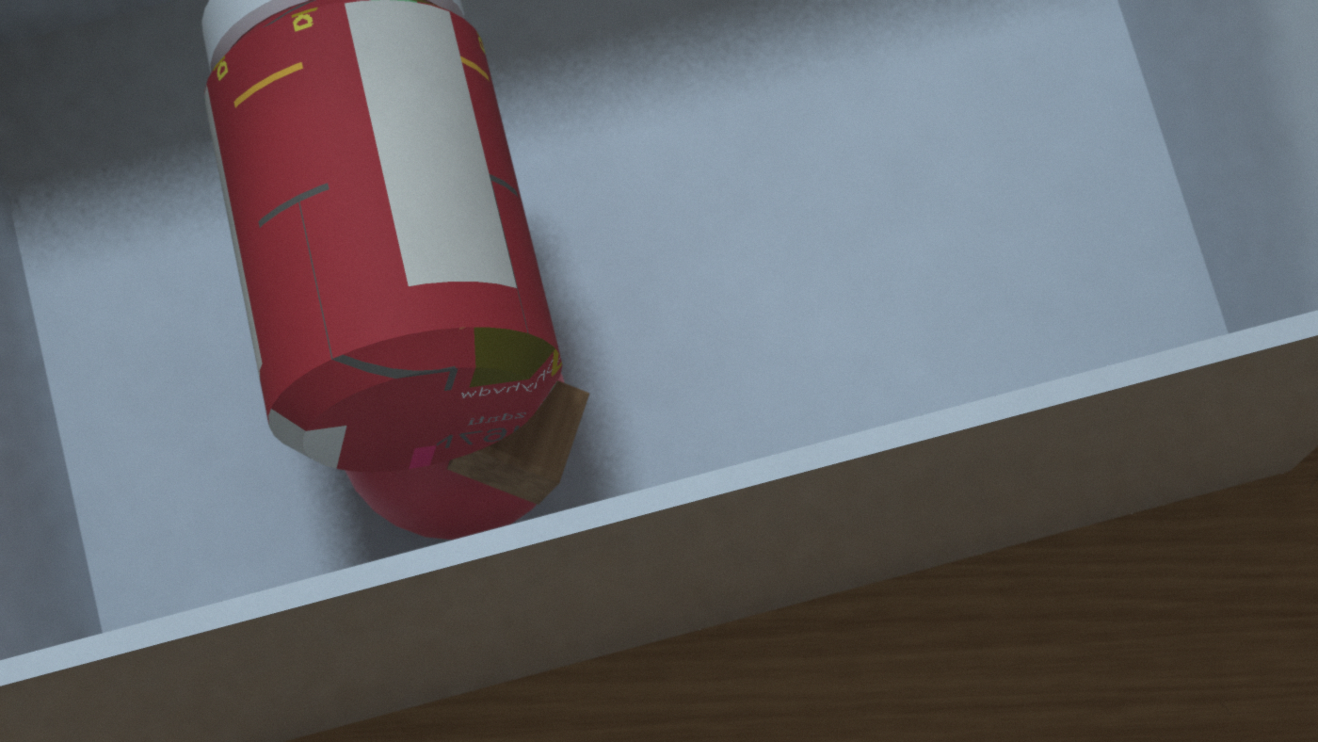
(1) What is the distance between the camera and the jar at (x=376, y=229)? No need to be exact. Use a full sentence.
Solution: The camera sees the jar at (x=376, y=229) at a depth of 514 millimeters.
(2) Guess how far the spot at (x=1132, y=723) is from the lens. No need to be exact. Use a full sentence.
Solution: The distance between the lens and the spot at (x=1132, y=723) is 626 millimeters.
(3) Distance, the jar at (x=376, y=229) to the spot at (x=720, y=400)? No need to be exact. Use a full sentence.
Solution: The Euclidean distance from the jar at (x=376, y=229) to the spot at (x=720, y=400) measures 153 millimeters.
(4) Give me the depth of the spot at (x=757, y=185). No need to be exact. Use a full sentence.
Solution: The range from the camera to the spot at (x=757, y=185) is 657 millimeters.
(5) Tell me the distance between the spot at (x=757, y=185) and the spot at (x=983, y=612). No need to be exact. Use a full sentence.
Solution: A straight line from the spot at (x=757, y=185) to the spot at (x=983, y=612) would be 123 millimeters long.
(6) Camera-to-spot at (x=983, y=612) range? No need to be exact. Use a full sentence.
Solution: The camera is separated from the spot at (x=983, y=612) by 633 millimeters.
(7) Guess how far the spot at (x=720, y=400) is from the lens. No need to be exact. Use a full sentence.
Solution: The camera's distance to the spot at (x=720, y=400) comes out to 644 millimeters.
